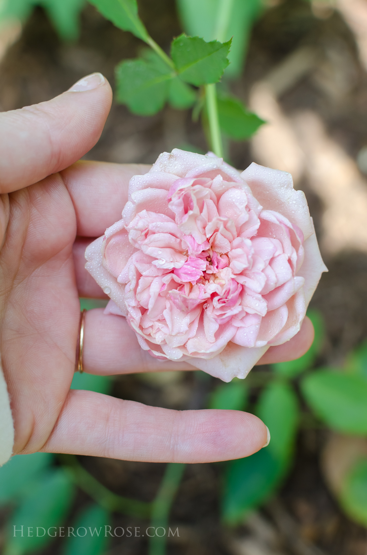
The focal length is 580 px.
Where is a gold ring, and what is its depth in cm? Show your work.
Pixel: (80, 343)
Opposite edges: (78, 371), (84, 309)
Size in pixels = √((84 − 78)² + (371 − 309)²) = 62 px
Physical size ≈ 1.8 cm
Distance = focal length × physical size / size in pixels = 580 × 1.8 / 62 = 16.8 cm
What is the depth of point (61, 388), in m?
0.154
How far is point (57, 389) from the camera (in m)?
0.153
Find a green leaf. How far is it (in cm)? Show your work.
Pixel: (265, 461)
Opposite edges: (233, 522), (291, 389)
Size in pixels = √((291 − 233)² + (522 − 389)²) = 145 px
Physical size ≈ 5.2 cm
Distance = focal length × physical size / size in pixels = 580 × 5.2 / 145 = 20.8 cm
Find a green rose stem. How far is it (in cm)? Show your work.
Pixel: (213, 119)
Opposite edges: (209, 84), (218, 157)
Size in pixels = √((218 − 209)² + (157 − 84)²) = 74 px
Physical size ≈ 2.0 cm
Distance = focal length × physical size / size in pixels = 580 × 2.0 / 74 = 15.7 cm
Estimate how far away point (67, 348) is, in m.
0.160
